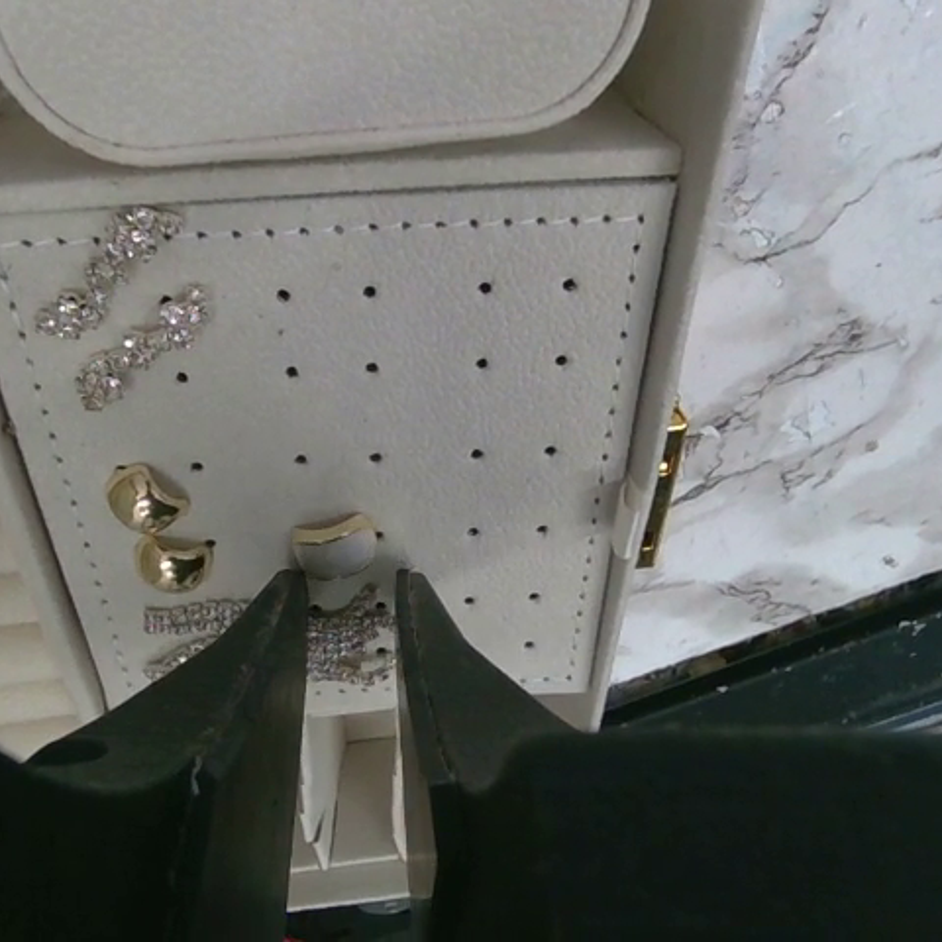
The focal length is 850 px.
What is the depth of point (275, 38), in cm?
9.1
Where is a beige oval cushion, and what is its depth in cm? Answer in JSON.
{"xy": [167, 83], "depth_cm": 9.2}
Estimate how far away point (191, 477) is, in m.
0.136
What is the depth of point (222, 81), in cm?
9.2
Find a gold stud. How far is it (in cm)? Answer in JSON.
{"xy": [144, 505], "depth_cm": 13.6}
